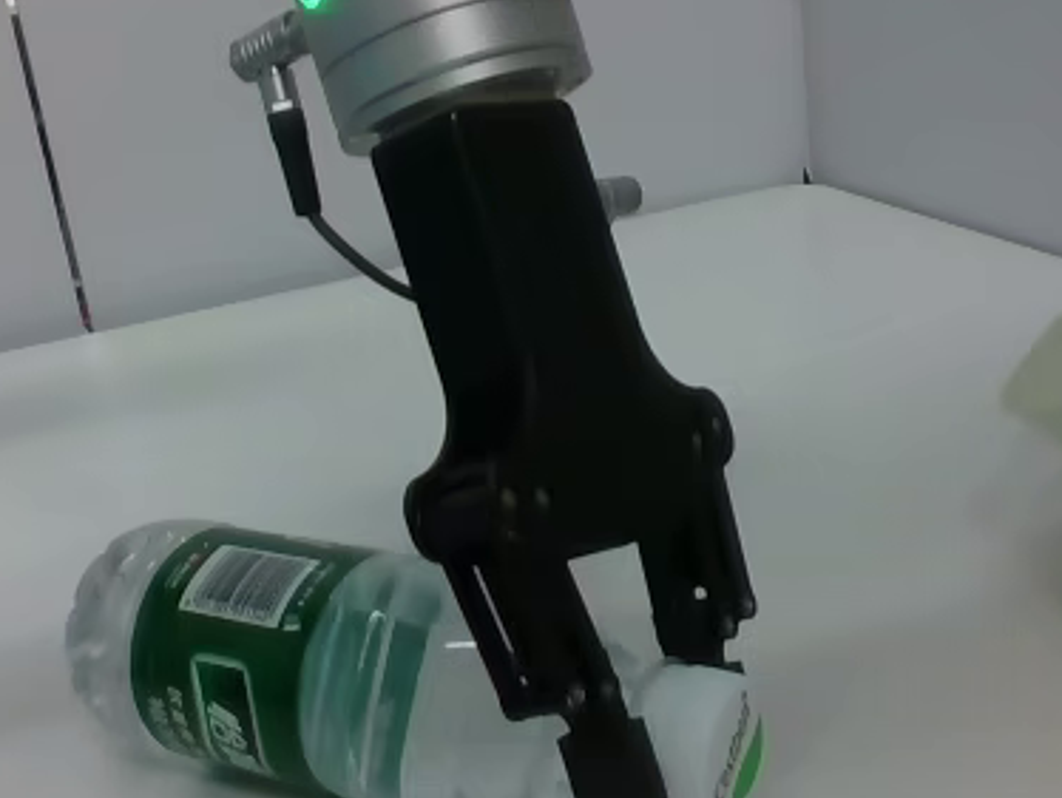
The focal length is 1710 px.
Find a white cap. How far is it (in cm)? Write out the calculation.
Pixel: (702, 717)
Edge pixels: (657, 755), (761, 728)
Size in the image = √((761 - 657)² + (755 - 728)²) = 107 px
Physical size ≈ 2.4 cm
Distance = focal length × physical size / size in the image = 1710 × 2.4 / 107 = 38.4 cm
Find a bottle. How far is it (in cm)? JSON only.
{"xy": [305, 665], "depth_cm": 38.6}
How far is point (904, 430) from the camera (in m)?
0.61
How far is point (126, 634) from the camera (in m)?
0.41
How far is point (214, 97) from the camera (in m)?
0.85
